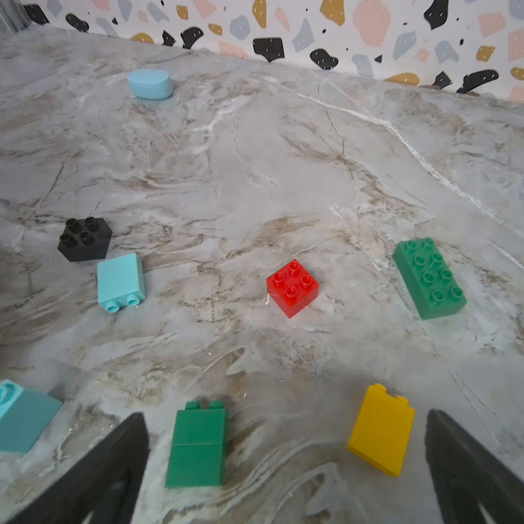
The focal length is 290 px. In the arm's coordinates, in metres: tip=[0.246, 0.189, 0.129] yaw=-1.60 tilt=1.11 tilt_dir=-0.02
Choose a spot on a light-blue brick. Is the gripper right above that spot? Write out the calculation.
Light-blue brick: at (8, 424)
Where the gripper would land: (291, 464)
Error right in the image: about -0.166 m
Error up in the image: about 0.013 m
Image right, in the arm's axes = (cos(yaw), sin(yaw)) = (cos(-1.60), sin(-1.60)) = (-0.029, -1.000)
Image up, in the arm's axes = (-sin(yaw), cos(yaw)) = (1.000, -0.029)
Move = error right * image right + error up * image up = -0.166 * (-0.029, -1.000) + 0.013 * (1.000, -0.029) = (0.018, 0.166) m
New position = tip + move = (0.246, 0.189) + (0.018, 0.166) = (0.264, 0.355) m
Distance to move = sqrt(0.018^2 + 0.166^2) = 0.167 m
Lined up (within 0.02 m)? 0.167 >= 0.02, so no
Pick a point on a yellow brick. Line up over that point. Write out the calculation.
Yellow brick: at (380, 435)
Where the gripper would land: (291, 464)
Error right in the image: about 0.056 m
Error up in the image: about 0.014 m
Image right, in the arm's axes = (cos(yaw), sin(yaw)) = (cos(-1.60), sin(-1.60)) = (-0.029, -1.000)
Image up, in the arm's axes = (-sin(yaw), cos(yaw)) = (1.000, -0.029)
Move = error right * image right + error up * image up = 0.056 * (-0.029, -1.000) + 0.014 * (1.000, -0.029) = (0.012, -0.056) m
New position = tip + move = (0.246, 0.189) + (0.012, -0.056) = (0.258, 0.133) m
Distance to move = sqrt(0.012^2 + (-0.056)^2) = 0.057 m
Lined up before moving (within 0.02 m)? 0.057 >= 0.02, so no
